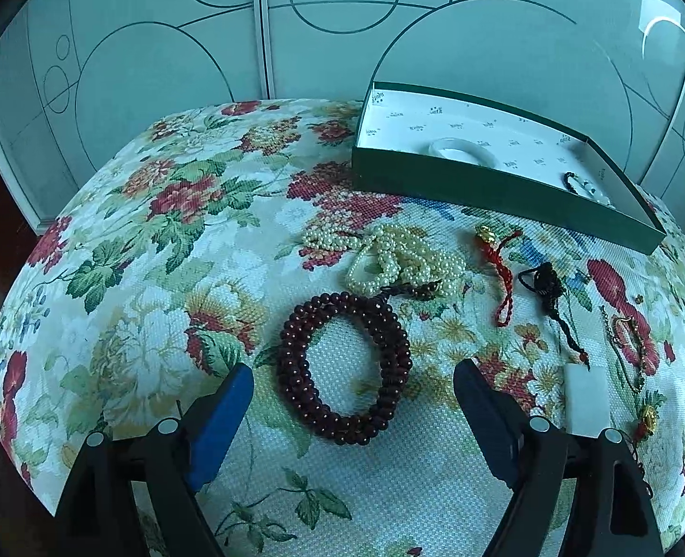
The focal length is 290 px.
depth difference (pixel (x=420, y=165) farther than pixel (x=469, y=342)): 45 mm
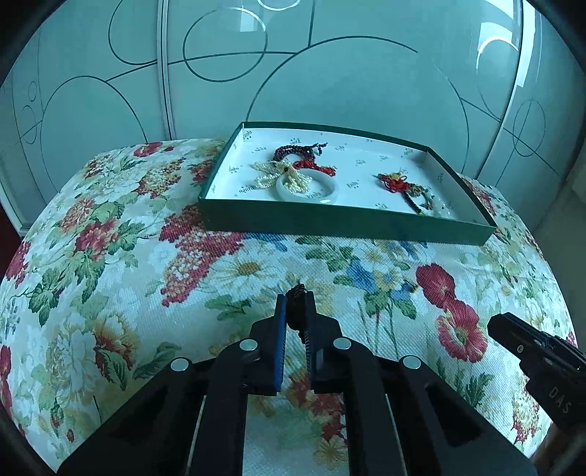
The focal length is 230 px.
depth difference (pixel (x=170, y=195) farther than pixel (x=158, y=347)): 107 mm
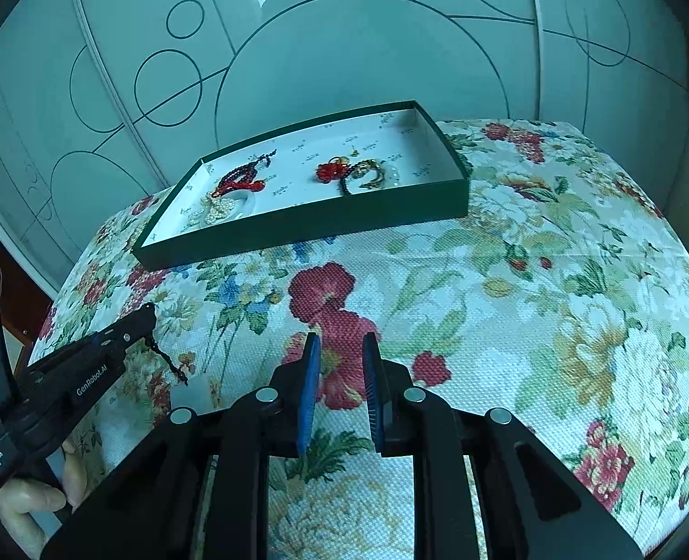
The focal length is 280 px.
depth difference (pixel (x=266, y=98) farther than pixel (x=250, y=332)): 174 mm
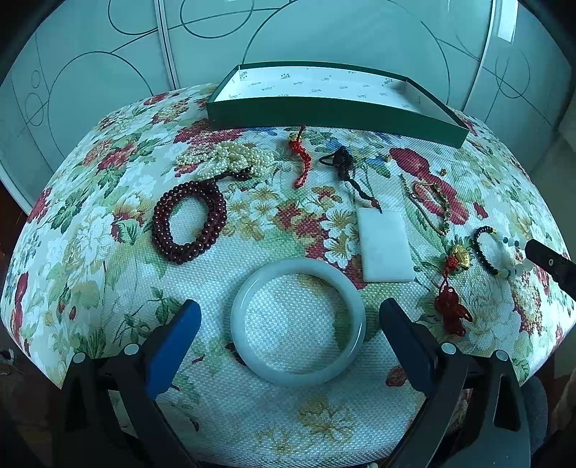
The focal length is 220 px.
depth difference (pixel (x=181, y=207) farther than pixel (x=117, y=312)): 47 mm
